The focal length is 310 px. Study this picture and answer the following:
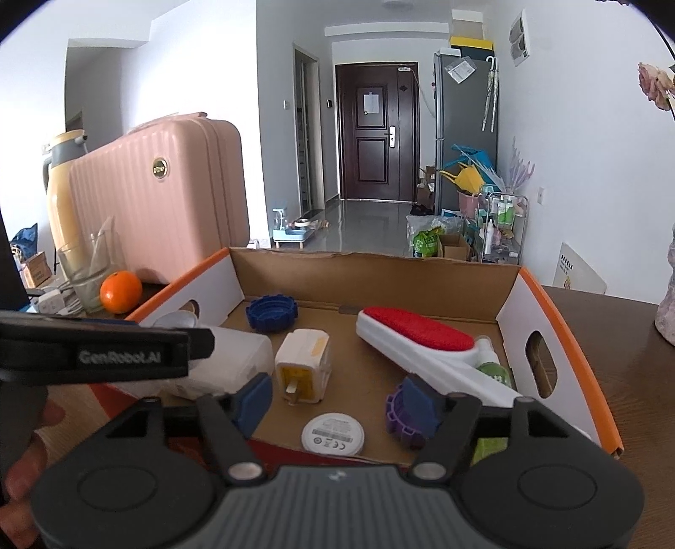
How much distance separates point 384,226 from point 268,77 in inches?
79.50

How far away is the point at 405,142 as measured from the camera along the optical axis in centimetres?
404.6

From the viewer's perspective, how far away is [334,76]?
12.332 feet

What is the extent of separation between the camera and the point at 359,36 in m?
3.25

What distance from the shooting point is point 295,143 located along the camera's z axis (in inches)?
121.75

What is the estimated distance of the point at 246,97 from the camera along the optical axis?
218.7 centimetres

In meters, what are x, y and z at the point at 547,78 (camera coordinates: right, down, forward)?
(1.079, -1.172, 1.017)

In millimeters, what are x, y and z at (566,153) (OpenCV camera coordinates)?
(1024, -686, 1009)

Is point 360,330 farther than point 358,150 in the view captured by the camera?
No

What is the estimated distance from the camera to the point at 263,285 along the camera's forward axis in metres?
0.37

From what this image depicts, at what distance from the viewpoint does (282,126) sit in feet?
8.97

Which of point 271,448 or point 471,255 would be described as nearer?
point 271,448

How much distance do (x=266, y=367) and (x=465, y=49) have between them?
319.7cm

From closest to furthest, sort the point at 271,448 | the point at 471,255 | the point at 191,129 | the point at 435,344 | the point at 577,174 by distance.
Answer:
the point at 271,448, the point at 435,344, the point at 191,129, the point at 577,174, the point at 471,255

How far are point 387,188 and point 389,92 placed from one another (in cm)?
150.4

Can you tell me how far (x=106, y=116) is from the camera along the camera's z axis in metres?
2.50

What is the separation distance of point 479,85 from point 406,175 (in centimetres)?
225.2

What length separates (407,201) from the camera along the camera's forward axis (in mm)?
4472

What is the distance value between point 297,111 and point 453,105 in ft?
5.75

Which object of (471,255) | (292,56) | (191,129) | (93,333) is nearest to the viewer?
(93,333)

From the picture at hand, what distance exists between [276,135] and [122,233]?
8.971 feet

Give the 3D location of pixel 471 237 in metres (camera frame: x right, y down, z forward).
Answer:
(0.965, -0.493, 2.101)

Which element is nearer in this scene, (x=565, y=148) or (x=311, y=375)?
(x=311, y=375)
